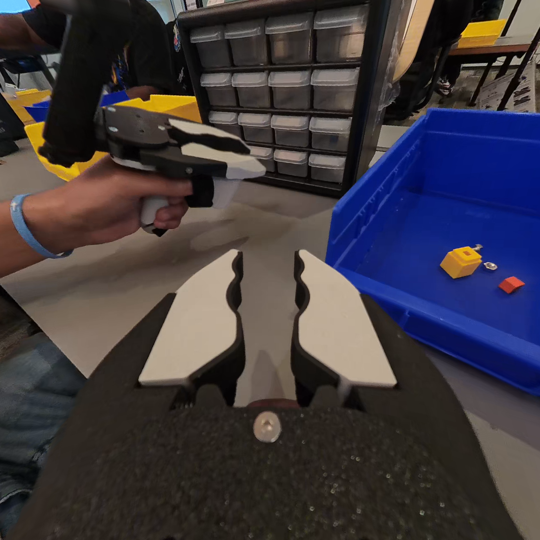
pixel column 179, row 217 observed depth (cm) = 26.2
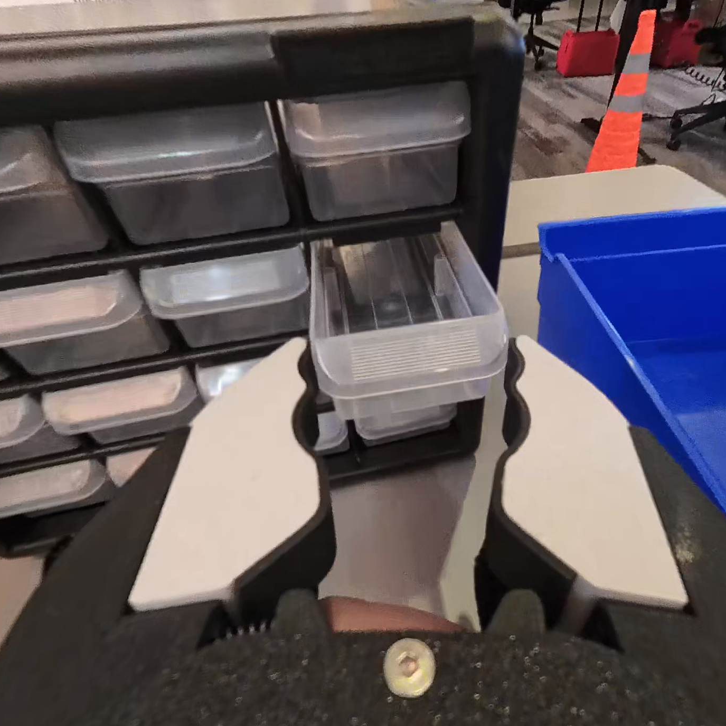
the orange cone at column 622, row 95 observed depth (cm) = 144.1
